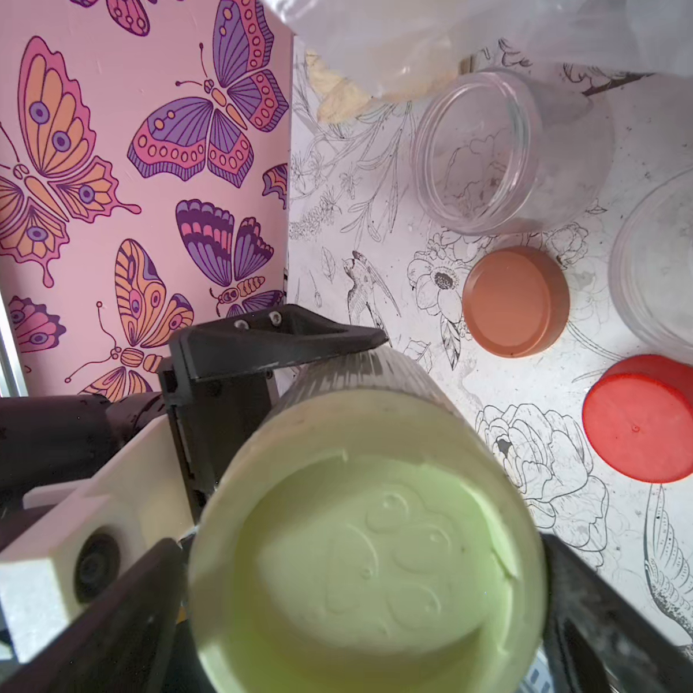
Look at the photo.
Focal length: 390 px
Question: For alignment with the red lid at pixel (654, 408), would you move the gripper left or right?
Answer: Right

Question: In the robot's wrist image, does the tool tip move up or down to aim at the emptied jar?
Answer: Up

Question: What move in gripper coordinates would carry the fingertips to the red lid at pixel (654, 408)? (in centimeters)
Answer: Right 17.4 centimetres; down 4.7 centimetres; forward 12.6 centimetres

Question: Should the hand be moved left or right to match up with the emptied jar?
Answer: Right

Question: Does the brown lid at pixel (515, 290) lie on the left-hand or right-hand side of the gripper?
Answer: Right

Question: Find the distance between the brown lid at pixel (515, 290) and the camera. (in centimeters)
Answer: About 30.0 centimetres

